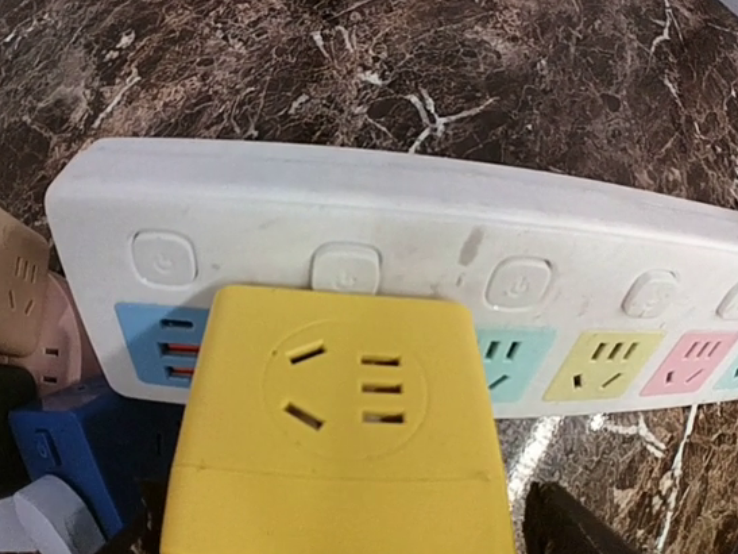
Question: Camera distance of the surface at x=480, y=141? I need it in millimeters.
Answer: about 255mm

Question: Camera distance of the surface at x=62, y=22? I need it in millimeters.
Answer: about 245mm

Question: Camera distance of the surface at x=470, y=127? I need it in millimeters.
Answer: about 256mm

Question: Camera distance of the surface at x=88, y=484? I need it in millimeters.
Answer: about 110mm

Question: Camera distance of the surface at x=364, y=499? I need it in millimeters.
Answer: about 64mm

